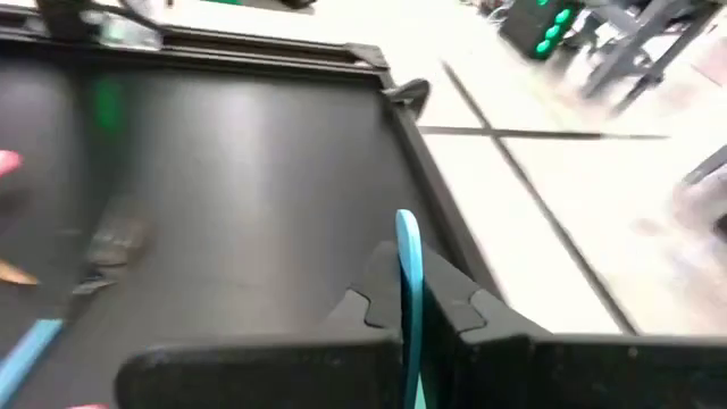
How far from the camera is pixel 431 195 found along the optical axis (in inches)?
16.22

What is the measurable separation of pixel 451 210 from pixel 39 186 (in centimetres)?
37.0

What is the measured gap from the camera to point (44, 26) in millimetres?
399

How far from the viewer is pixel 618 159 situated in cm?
228.6

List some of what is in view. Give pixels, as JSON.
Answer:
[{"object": "light-blue utensil", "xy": [406, 256]}]

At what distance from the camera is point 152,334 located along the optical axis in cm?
25.0

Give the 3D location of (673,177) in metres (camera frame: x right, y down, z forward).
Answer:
(1.975, -0.182, 2.322)

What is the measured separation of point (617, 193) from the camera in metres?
2.023

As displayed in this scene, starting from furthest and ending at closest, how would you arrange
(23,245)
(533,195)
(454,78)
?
(454,78) → (533,195) → (23,245)

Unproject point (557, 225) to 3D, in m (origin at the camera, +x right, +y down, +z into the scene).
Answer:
(0.914, 0.089, 1.722)

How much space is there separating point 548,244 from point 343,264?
1535 mm

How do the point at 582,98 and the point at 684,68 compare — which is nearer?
the point at 582,98

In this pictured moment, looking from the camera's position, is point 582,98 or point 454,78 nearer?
point 454,78

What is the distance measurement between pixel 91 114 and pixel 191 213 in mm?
161

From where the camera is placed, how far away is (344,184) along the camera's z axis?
0.394 metres

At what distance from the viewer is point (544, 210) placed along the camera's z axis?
1.767 meters

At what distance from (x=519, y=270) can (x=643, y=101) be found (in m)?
2.611

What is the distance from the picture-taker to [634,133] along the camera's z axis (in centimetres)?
260.6
